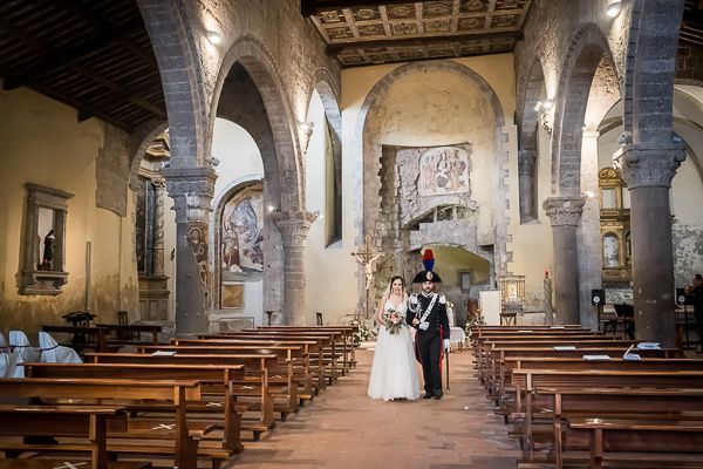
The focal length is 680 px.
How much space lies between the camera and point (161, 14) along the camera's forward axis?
10156mm

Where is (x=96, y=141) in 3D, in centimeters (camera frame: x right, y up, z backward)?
(-668, 244, -1777)

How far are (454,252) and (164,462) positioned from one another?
20.3m

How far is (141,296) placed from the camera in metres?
23.1

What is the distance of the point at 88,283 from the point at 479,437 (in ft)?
42.8

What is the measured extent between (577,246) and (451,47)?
7.74 metres

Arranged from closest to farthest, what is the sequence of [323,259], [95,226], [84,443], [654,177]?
[84,443] < [654,177] < [95,226] < [323,259]

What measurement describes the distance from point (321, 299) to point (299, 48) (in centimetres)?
781

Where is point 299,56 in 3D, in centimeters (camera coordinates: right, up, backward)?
(-130, 442, -1689)

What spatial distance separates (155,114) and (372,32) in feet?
21.5

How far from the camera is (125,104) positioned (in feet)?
58.8

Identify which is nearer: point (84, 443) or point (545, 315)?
point (84, 443)

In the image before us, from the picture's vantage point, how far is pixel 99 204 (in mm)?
17734

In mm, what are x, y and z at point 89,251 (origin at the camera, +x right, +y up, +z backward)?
(-6635, -430, -17172)

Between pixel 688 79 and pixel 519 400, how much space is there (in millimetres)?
13445

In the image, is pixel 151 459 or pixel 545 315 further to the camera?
pixel 545 315

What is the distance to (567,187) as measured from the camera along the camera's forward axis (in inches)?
607

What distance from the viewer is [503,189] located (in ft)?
67.4

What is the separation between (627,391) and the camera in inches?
183

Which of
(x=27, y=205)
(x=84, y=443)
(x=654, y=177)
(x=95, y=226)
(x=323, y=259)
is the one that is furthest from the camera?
(x=323, y=259)

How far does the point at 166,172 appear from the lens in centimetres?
1068

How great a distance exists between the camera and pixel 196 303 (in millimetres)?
10758

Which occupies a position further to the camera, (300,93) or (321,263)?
(321,263)
